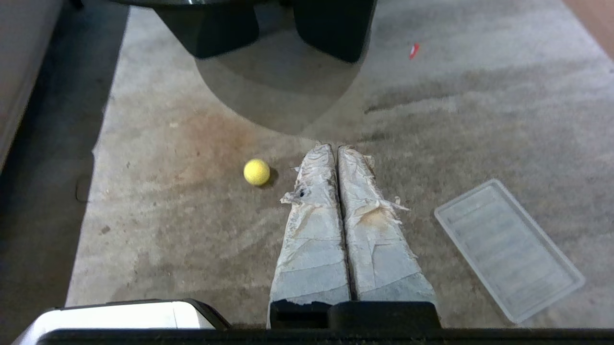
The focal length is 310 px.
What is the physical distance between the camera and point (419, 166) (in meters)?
0.786

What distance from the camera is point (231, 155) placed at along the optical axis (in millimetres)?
862

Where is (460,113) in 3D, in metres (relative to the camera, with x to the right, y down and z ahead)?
(0.417, -0.173, 0.843)

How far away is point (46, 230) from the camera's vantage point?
82.5 centimetres

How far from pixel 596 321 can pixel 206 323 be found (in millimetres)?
723

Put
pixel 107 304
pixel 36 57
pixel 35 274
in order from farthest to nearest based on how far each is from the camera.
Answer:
pixel 36 57
pixel 35 274
pixel 107 304

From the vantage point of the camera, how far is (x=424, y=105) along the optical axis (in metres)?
0.867

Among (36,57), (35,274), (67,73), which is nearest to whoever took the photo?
(35,274)

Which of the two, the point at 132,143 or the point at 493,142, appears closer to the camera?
the point at 493,142

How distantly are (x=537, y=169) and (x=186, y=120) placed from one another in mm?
958

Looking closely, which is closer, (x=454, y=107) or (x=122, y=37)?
(x=454, y=107)

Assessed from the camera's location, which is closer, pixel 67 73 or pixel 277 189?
pixel 277 189

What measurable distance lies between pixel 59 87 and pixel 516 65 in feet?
4.826

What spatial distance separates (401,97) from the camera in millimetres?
888

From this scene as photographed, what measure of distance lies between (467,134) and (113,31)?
128.5 cm

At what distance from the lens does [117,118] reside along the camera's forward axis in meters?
0.969

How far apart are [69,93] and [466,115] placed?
1.255 m

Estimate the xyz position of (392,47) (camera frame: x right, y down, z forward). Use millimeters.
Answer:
(268, -411, 979)

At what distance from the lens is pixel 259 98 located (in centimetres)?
94.3

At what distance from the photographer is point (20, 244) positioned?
815 millimetres

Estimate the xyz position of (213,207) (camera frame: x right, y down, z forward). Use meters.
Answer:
(-0.242, 0.078, 0.801)

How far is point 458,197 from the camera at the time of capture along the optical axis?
0.740m

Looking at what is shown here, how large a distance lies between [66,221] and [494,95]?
1.222 metres
